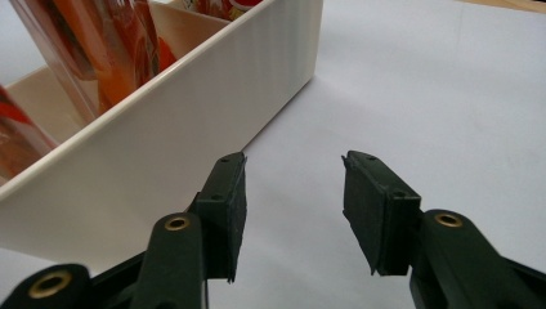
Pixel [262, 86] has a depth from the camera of 6.7 in.
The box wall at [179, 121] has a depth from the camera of 4.8 in.
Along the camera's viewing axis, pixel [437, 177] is 6.8 in out.
